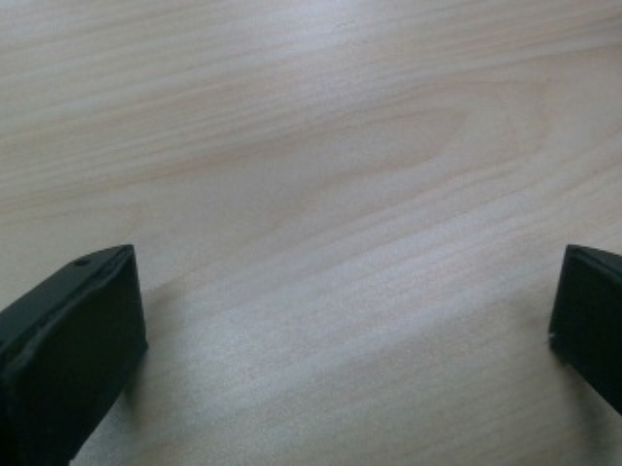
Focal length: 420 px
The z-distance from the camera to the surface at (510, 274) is 10.6 centimeters.
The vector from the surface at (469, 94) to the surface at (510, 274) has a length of 6.1 centimeters.
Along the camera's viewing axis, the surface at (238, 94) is 13.3 centimeters out.
